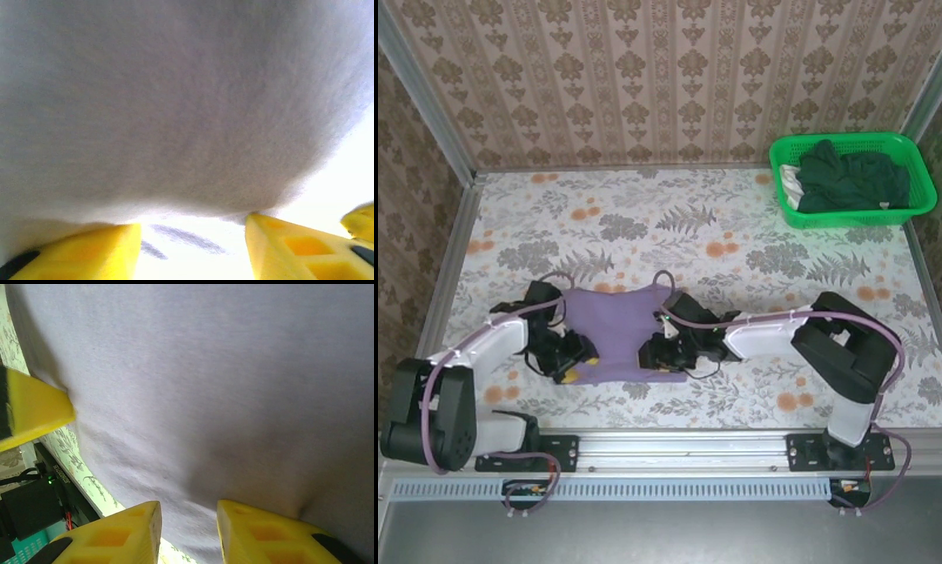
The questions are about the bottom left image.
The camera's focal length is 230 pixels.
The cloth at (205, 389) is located 5.0 cm from the end effector's fingertips.
